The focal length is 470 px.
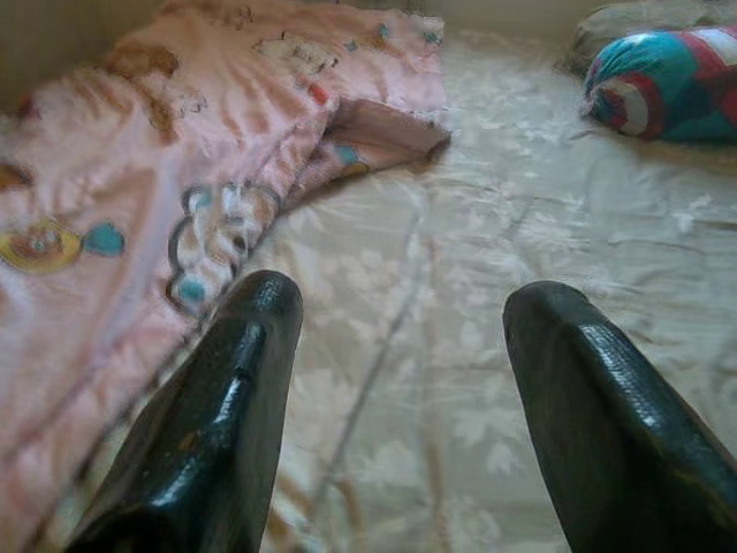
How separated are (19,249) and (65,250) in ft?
0.119

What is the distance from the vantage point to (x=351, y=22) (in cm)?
110.9

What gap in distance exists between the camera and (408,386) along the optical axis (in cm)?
44.1

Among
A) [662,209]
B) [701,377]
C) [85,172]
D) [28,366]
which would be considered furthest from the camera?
[662,209]

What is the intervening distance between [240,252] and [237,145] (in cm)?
17.8

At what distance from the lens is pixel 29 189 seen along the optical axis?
19.84 inches

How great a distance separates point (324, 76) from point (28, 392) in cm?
74.2

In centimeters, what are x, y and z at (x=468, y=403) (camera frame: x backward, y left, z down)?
(-43.6, -9.2, 11.9)

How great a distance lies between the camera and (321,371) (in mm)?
435

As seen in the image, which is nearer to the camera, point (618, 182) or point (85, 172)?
point (85, 172)

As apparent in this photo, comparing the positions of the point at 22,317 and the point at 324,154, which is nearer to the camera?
the point at 22,317

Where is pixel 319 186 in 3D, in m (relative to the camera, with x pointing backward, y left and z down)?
(-0.635, 0.071, -0.126)

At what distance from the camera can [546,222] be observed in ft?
2.217

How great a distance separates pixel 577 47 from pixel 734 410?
3.158ft

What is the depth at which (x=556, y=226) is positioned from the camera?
0.674m

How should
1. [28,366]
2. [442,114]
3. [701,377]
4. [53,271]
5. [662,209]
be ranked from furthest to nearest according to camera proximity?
[442,114] → [662,209] → [701,377] → [53,271] → [28,366]

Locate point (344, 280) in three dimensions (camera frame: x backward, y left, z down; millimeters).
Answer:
(-529, 30, 3)

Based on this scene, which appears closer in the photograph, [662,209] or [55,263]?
[55,263]

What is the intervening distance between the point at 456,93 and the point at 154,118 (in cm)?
59.4

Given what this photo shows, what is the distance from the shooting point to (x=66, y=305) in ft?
1.337

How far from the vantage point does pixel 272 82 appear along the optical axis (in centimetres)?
83.4

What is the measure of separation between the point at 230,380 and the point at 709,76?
106.3cm

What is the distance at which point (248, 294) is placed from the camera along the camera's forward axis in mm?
92
